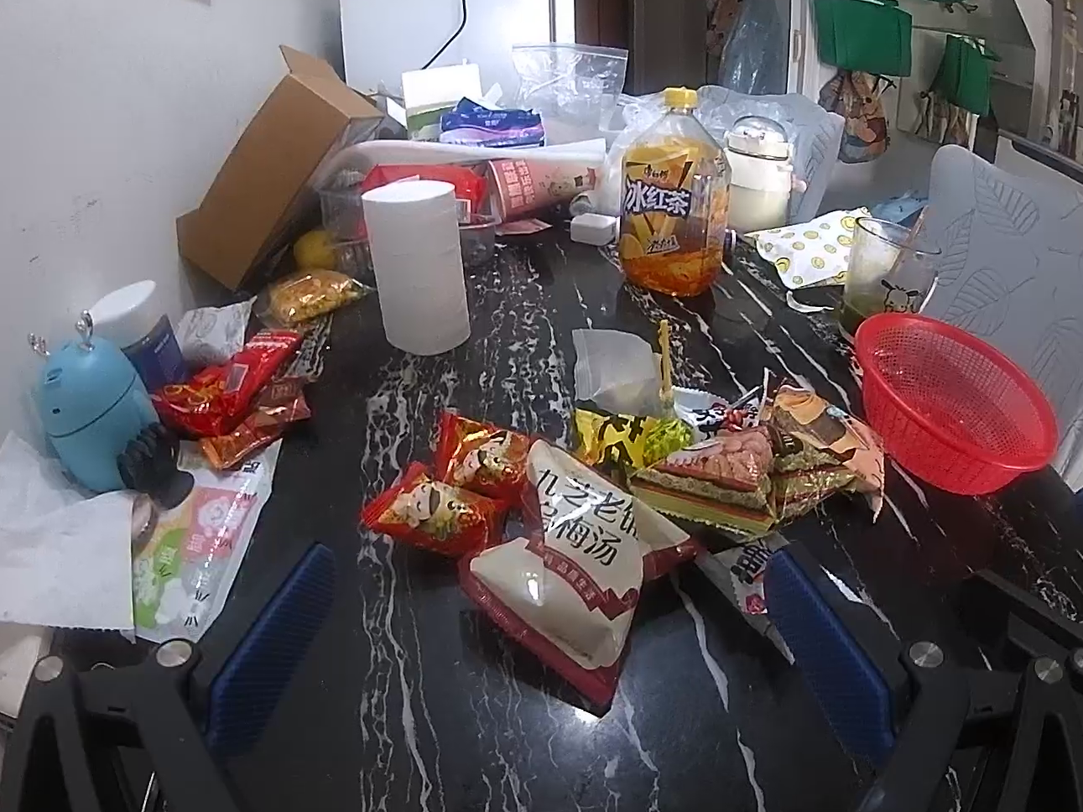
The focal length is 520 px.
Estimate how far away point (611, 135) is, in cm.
70.5
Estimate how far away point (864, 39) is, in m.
1.317
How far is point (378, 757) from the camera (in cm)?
16.5
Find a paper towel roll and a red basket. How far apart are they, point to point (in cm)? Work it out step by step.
Paper towel roll: at (409, 216), depth ≈ 34.1 cm
Red basket: at (955, 413), depth ≈ 32.3 cm
Gap in the image plane ≈ 45.3 cm
Depth gap = 34.1 - 32.3 = 1.8 cm
Total distance = √(gap in the image plane² + depth gap²) = √(45.3² + 1.8²) = 45.3 cm
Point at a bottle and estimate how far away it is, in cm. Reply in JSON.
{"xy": [674, 170], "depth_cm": 40.9}
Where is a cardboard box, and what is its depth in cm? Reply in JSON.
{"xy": [311, 117], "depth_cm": 40.8}
